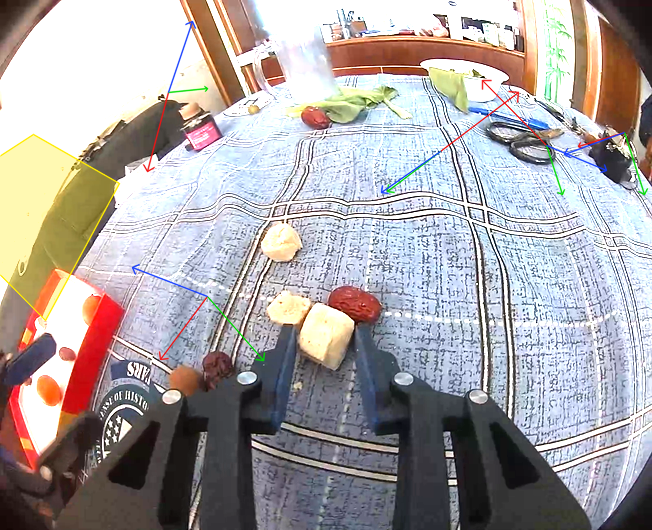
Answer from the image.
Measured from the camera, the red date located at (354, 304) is twelve centimetres away.
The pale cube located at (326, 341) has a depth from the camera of eleven centimetres.
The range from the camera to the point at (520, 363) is nine centimetres.
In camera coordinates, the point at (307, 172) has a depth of twenty-two centimetres.
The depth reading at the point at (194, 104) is thirty centimetres.
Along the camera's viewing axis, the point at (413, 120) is twenty-five centimetres out.
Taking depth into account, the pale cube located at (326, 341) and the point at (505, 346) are nine centimetres apart.
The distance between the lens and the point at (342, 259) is sixteen centimetres.
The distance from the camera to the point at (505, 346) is ten centimetres.
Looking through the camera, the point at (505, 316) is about eleven centimetres away.
